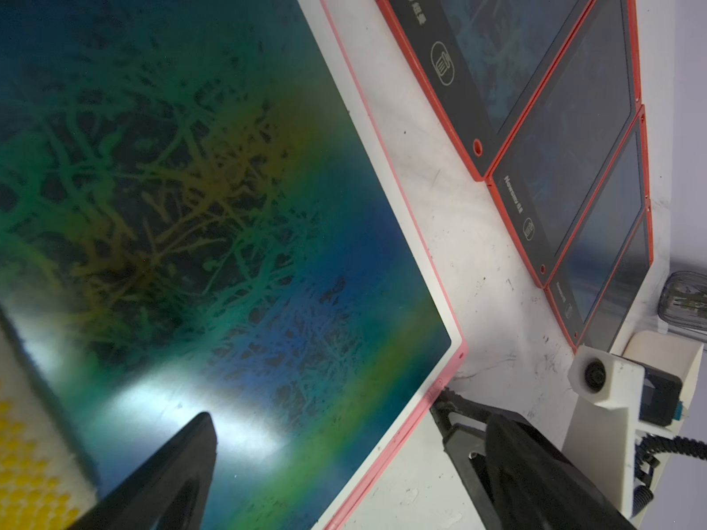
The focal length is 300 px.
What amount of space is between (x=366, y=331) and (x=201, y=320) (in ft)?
0.278

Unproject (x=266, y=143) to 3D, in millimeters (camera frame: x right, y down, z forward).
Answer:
(-35, -45, 117)

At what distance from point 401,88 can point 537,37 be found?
12.2 centimetres

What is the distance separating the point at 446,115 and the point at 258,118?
10.3 centimetres

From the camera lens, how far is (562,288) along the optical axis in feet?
0.971

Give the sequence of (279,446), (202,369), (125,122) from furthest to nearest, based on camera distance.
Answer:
(279,446), (202,369), (125,122)

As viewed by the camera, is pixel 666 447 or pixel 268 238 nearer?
pixel 268 238

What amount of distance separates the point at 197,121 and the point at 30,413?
10.3 centimetres

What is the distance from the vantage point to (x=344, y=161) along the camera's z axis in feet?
0.452

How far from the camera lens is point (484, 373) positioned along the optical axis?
0.254 meters

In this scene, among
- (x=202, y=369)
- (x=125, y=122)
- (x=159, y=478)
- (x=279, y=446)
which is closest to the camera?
(x=159, y=478)

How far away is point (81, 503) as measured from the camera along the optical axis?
0.108 meters

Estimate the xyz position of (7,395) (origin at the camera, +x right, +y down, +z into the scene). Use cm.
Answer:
(-10.5, 3.7, 9.2)

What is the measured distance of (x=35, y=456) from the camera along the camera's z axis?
9.8 centimetres

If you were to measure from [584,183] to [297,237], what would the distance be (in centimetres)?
28.8

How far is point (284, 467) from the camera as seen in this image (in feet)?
0.513

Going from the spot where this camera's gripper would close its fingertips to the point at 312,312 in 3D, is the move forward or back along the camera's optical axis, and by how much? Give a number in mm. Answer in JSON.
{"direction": "forward", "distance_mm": 50}

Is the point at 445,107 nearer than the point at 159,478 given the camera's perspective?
No

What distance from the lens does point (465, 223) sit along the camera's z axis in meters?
0.198

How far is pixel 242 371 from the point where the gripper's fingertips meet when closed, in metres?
0.062

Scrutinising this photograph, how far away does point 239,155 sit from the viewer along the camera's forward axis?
0.113 m

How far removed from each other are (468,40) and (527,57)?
6.1 centimetres

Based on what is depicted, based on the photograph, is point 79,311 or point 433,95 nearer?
point 79,311

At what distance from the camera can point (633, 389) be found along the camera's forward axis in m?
0.192

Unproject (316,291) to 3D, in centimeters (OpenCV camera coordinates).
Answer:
(-1.8, 1.2, 14.4)

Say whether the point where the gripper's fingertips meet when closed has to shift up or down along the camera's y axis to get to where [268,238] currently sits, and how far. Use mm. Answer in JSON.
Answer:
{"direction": "up", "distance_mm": 60}

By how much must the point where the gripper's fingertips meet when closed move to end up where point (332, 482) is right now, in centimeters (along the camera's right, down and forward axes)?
(-1.3, 7.2, 8.3)
